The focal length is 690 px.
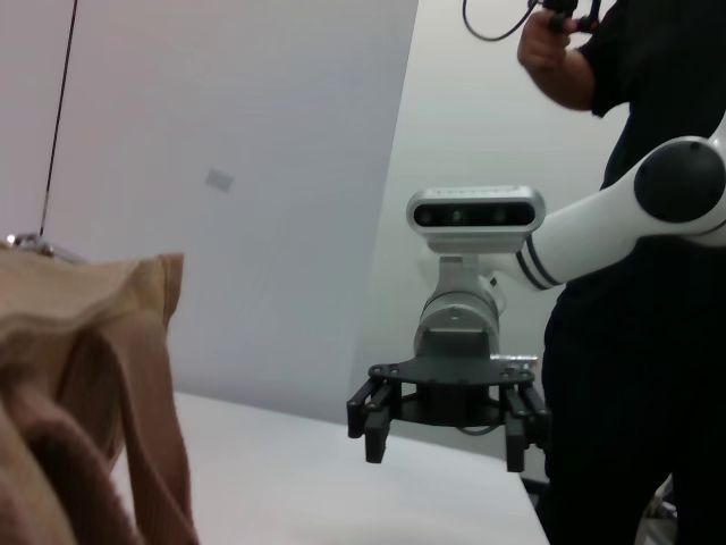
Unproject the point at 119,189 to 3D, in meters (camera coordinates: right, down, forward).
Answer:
(-0.284, -0.105, 0.839)

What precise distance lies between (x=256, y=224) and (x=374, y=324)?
114.3 centimetres

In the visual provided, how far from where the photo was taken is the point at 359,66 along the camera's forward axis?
0.84 metres

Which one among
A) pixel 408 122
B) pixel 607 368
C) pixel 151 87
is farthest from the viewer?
pixel 408 122

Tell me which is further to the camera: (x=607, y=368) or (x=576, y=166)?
(x=576, y=166)

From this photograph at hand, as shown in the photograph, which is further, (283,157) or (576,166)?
(576,166)

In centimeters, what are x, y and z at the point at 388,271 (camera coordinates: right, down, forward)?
(9.4, -1.0, 196.0)

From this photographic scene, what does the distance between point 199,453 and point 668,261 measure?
620 mm

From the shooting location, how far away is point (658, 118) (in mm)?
901

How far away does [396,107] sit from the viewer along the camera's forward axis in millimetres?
850

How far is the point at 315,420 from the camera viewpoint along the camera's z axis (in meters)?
0.88

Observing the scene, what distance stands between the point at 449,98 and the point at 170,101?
121.5 centimetres

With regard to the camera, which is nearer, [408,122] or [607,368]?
[607,368]

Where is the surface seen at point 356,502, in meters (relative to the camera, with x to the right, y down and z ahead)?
(0.001, 0.218, 0.667)

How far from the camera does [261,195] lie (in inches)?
33.61

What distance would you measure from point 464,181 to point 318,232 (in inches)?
45.36

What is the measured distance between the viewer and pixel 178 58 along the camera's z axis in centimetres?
82.1

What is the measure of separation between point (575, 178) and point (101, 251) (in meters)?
1.47

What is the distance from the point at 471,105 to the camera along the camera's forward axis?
1915 millimetres

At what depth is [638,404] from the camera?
93.1cm

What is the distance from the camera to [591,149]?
6.395ft

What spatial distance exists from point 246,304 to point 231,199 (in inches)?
5.27

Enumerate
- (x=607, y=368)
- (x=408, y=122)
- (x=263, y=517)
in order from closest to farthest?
(x=263, y=517) < (x=607, y=368) < (x=408, y=122)
